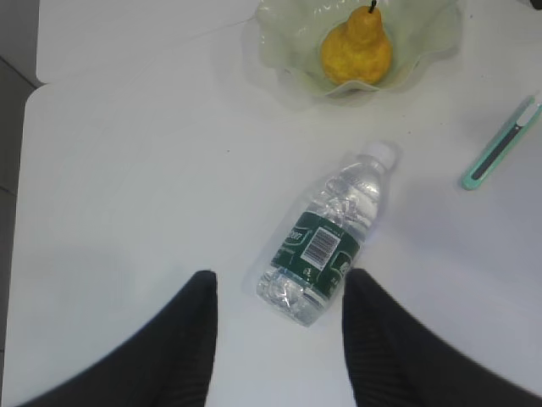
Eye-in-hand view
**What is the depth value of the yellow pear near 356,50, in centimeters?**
Its depth is about 42.0 cm.

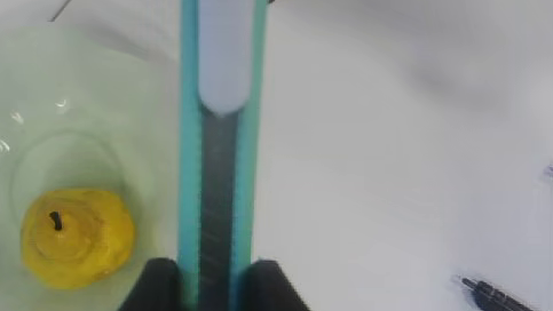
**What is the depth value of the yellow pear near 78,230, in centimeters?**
Its depth is about 33.4 cm.

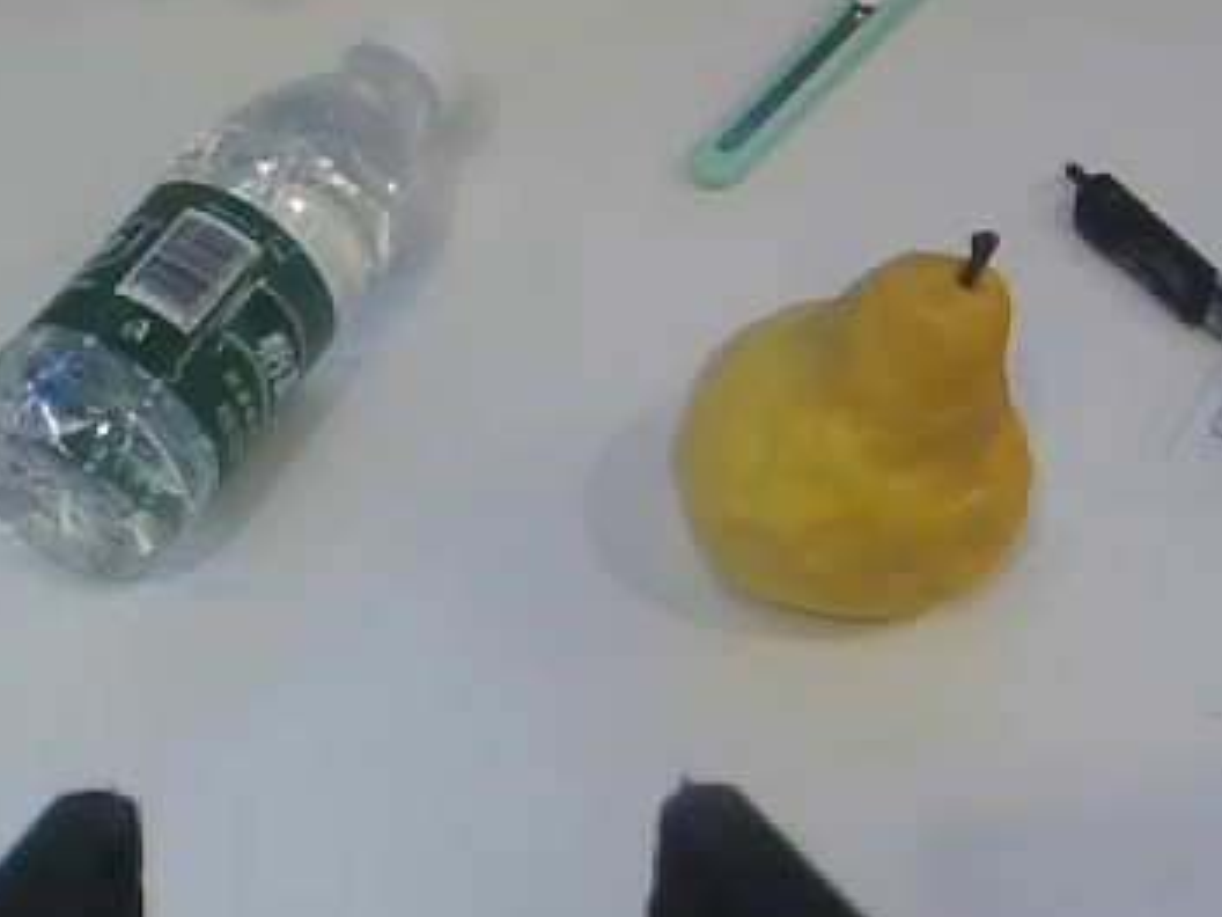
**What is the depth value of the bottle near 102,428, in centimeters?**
Its depth is about 38.1 cm.

